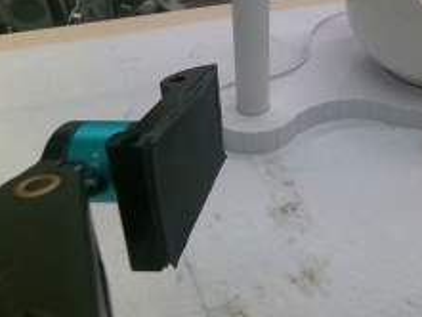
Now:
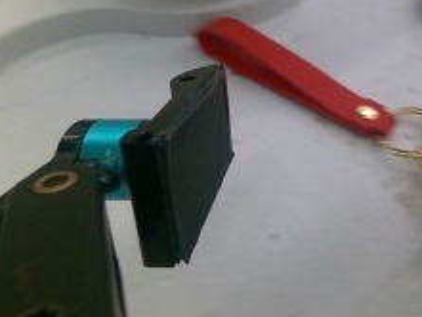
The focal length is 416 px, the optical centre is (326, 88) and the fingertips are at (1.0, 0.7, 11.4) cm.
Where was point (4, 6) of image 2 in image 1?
[292, 88]
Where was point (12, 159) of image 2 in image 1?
[326, 211]
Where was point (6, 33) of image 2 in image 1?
[304, 110]
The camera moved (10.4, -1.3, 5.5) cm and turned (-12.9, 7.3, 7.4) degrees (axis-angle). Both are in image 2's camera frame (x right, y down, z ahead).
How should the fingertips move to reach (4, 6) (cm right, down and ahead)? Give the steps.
In image 1: (292, 88)
Lens distortion: small
Without the rotation = (292, 88) rotated by (12.9, -7.3, -7.4) degrees = (230, 0)
Disparity in x = 230 - 4 = 226 px
Pixels from centre = 230 - 326 = -96 px
Depth = (focal length × move right - pixels from centre × move ahead) / disparity = (416 × 10.4 - (-96) × 5.5) / 226 = (4326.4 - (-528)) / 226 = 4854.4 / 226 = 21.5 cm
Right of the camera ≈ -16.9 cm
Down from the camera ≈ -4.3 cm
Offset = (right, down, depth) - fingertips = (-16.9, -4.3, 21.5) - (1.0, 0.7, 11.4) = (-17.9, -5.0, 10.1) cm
Is that point where the fingertips would close? no
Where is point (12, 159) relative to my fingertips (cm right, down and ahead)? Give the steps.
In image 1: (326, 211)
Lens distortion: small
Without the rotation = (326, 211) rotated by (12.9, -7.3, -7.4) degrees = (283, 117)
Disparity in x = 283 - 12 = 271 px
Pixels from centre = 283 - 326 = -43 px
Depth = (focal length × move right - pixels from centre × move ahead) / disparity = (416 × 10.4 - (-43) × 5.5) / 271 = (4326.4 - (-236.5)) / 271 = 4562.9 / 271 = 16.8 cm
Right of the camera = (x - centre x) × depth / focal length = (12 - 326) × 16.8 / 416 = -12.7 cm
Down from the camera = (y - centre y) × depth / focal length = (159 - 88) × 16.8 / 416 = 2.9 cm
Offset = (right, down, depth) - fingertips = (-12.7, 2.9, 16.8) - (1.0, 0.7, 11.4) = (-13.7, 2.2, 5.4) cm
Is that point where the fingertips would close? no
